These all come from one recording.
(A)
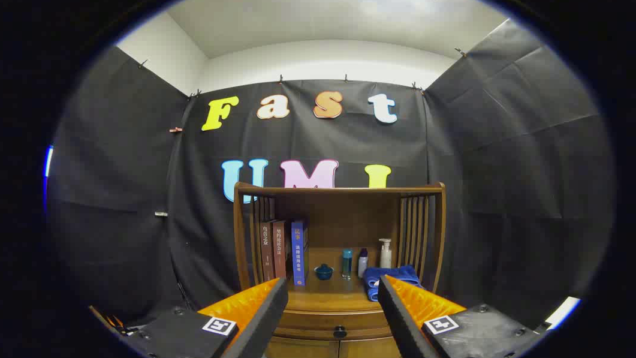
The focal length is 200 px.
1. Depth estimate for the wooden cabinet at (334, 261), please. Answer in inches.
29.8 in
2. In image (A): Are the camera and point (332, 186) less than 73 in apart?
yes
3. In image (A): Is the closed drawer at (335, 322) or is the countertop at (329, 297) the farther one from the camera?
the countertop
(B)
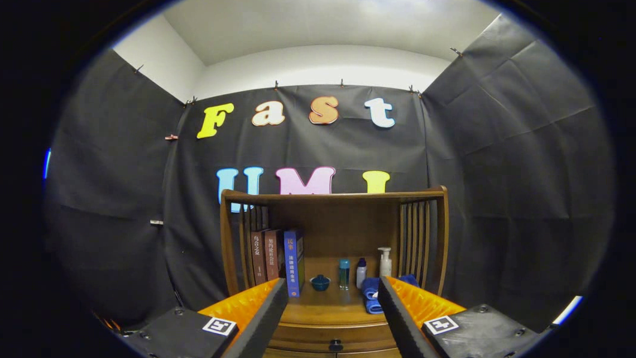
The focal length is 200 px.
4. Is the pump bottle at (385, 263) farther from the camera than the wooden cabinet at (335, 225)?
no
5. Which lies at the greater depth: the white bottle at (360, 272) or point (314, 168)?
point (314, 168)
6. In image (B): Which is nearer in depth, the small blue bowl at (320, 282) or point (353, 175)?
the small blue bowl at (320, 282)
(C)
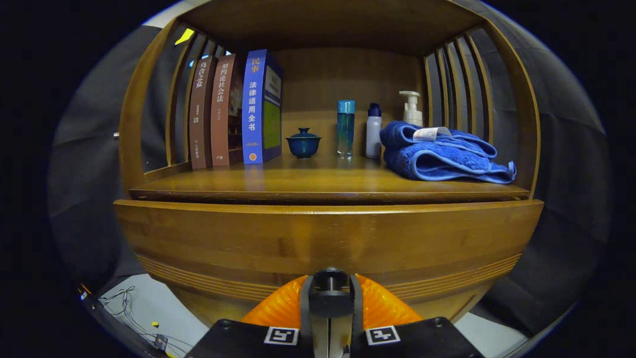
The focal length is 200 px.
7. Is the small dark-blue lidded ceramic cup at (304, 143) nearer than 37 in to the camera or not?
yes
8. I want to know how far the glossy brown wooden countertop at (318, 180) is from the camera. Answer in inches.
7.9 in
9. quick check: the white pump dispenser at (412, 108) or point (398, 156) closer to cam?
point (398, 156)
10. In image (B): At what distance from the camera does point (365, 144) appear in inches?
47.3 in
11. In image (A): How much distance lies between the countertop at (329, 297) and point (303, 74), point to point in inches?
67.9 in
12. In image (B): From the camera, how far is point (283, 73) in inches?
58.7 in
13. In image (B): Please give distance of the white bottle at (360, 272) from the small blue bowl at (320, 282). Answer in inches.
5.9 in
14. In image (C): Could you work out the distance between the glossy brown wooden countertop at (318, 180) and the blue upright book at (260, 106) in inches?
8.9 in
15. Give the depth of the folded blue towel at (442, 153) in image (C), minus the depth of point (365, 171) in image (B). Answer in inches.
-37.4 in
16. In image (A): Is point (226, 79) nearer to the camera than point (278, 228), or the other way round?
point (278, 228)
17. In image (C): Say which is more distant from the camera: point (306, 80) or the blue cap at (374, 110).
point (306, 80)
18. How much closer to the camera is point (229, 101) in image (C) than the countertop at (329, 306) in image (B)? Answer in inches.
6.2 in
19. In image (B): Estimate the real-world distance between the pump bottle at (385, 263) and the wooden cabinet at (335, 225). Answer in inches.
10.2 in
